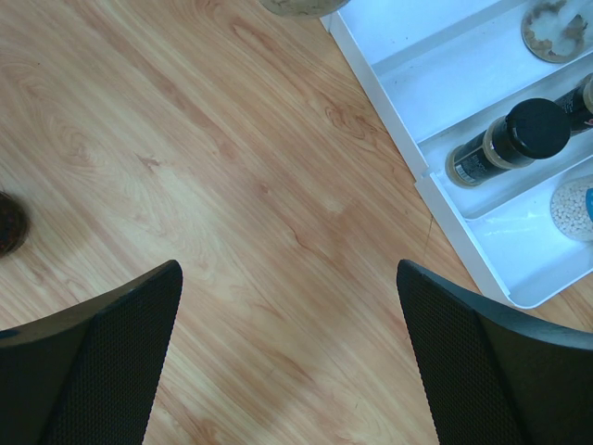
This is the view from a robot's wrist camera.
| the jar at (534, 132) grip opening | 0.04 m. |
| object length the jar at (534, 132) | 0.10 m. |
